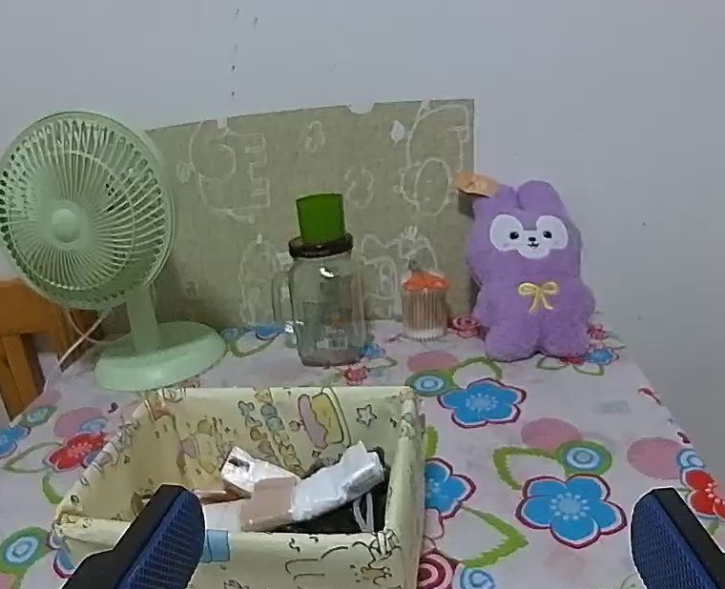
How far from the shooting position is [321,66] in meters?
0.69

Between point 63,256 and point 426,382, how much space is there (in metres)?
0.40

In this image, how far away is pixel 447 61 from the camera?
674 millimetres

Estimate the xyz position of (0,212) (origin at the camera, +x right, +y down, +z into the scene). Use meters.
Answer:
(-0.395, -0.095, 0.549)

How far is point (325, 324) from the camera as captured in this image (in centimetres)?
63.8

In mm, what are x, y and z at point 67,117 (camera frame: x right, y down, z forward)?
(-294, -178, 513)

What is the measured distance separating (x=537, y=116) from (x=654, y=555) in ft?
2.20

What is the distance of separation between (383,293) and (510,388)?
259mm

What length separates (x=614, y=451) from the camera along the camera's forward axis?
442 mm

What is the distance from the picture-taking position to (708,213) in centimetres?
69.6

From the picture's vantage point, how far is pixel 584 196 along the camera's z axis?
710 millimetres

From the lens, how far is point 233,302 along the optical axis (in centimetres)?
79.8

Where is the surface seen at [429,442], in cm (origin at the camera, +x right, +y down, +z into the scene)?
(5.7, 12.7, 49.1)

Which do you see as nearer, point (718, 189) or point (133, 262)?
point (133, 262)

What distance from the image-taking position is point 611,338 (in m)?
0.65

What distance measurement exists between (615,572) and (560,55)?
23.24 inches

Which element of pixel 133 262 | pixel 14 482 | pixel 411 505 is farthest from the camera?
pixel 133 262

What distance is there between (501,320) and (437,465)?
8.58 inches

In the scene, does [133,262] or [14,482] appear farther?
[133,262]

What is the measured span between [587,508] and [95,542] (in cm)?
32.7

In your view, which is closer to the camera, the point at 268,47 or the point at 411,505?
the point at 411,505

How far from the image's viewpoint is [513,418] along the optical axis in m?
0.51

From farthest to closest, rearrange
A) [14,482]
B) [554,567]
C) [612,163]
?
[612,163] > [14,482] > [554,567]
